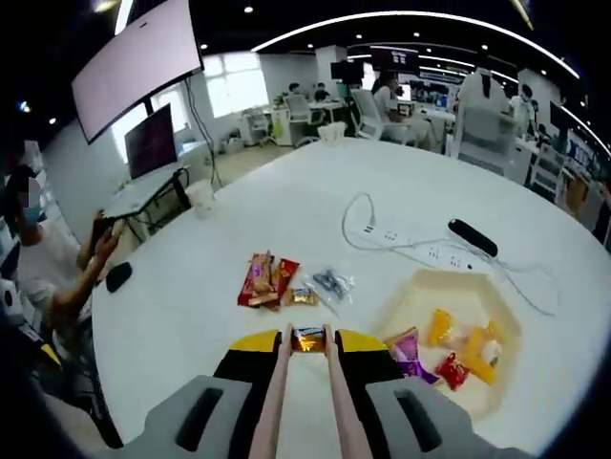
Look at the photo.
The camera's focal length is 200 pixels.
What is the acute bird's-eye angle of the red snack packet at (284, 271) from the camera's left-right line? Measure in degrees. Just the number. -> 69
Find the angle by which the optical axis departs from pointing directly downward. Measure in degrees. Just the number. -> 52
